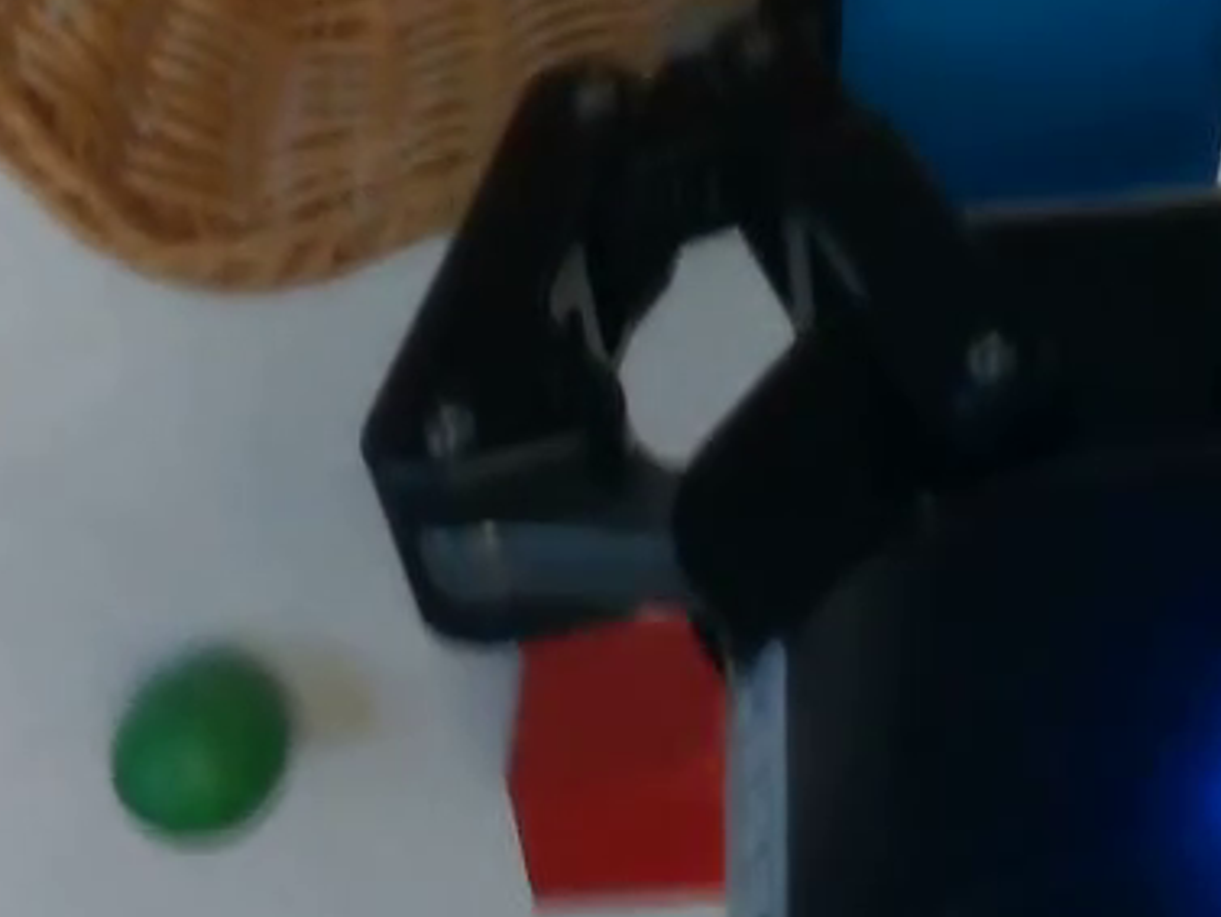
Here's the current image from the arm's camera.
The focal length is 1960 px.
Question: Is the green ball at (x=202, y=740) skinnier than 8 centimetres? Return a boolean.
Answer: true

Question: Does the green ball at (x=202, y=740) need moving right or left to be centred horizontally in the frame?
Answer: right

